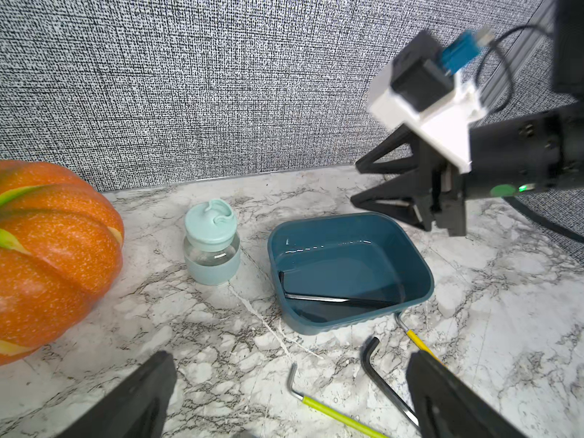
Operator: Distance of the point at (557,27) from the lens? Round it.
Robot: It's about 0.15 metres away.
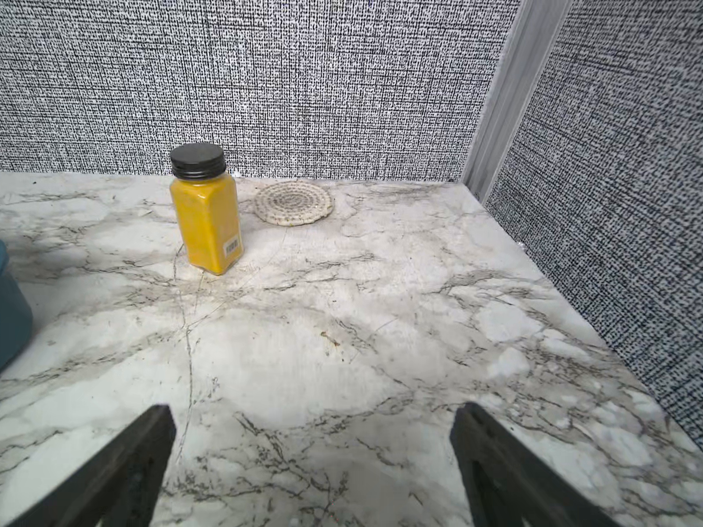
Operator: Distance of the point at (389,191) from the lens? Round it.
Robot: It's about 0.44 metres away.
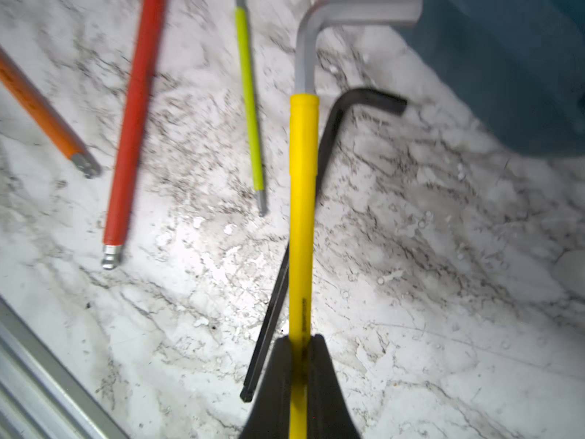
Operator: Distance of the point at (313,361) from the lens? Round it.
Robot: It's about 0.08 metres away.
